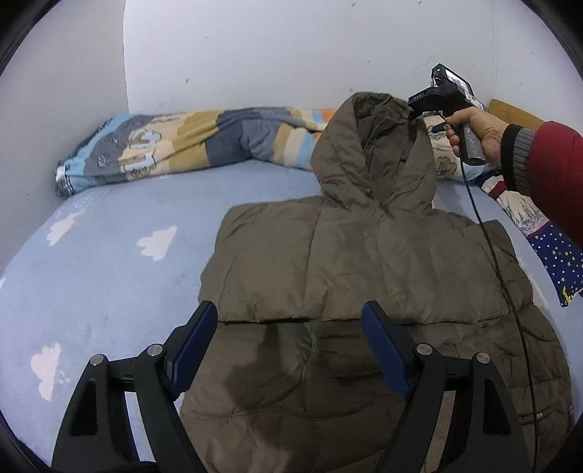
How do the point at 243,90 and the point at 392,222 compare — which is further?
the point at 243,90

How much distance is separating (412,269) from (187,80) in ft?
3.592

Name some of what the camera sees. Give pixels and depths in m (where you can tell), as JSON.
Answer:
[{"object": "olive hooded puffer jacket", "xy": [364, 262], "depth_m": 0.202}, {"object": "black cable", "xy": [498, 273]}, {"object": "blue cloud-print sheet", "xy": [109, 262], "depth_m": 0.284}, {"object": "rolled patchwork blanket", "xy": [200, 142], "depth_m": 0.498}]

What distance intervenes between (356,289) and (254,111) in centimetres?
53.9

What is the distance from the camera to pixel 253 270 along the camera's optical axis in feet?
0.652

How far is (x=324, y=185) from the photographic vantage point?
0.387 metres

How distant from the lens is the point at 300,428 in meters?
0.127

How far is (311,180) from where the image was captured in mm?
498

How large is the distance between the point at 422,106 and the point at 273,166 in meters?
0.385

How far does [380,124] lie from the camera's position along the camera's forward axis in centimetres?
41.9

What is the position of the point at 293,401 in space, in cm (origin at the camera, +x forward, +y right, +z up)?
(14.4, 0.3, -12.3)

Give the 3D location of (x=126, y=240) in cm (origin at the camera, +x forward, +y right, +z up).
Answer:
(32.8, -29.5, 0.6)

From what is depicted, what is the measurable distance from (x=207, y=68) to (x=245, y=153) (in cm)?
59.4

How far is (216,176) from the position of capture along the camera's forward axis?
0.508m

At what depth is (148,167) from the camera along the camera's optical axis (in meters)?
0.496

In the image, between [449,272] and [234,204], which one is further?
[234,204]

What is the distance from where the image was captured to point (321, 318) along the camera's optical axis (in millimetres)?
173

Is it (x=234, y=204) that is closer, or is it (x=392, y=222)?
(x=392, y=222)
